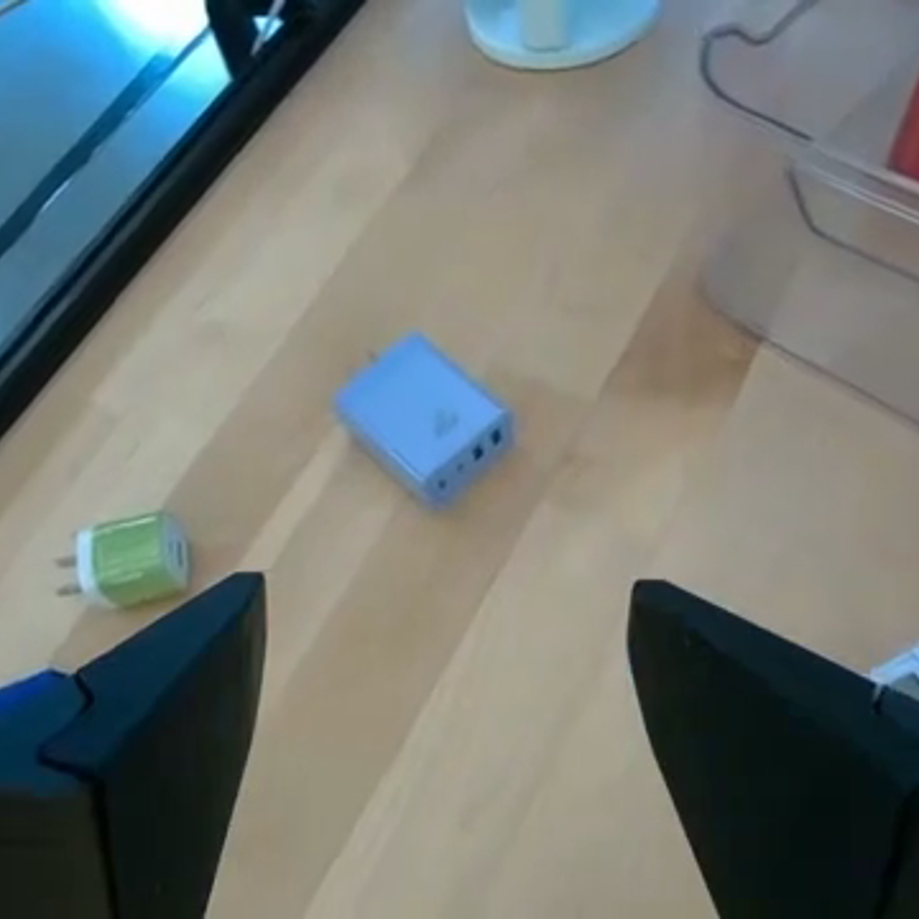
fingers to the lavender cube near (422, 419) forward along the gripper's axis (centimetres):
21
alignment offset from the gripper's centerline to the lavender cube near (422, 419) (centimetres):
right 1; down 4
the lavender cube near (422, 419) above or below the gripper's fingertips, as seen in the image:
above
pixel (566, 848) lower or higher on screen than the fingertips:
lower
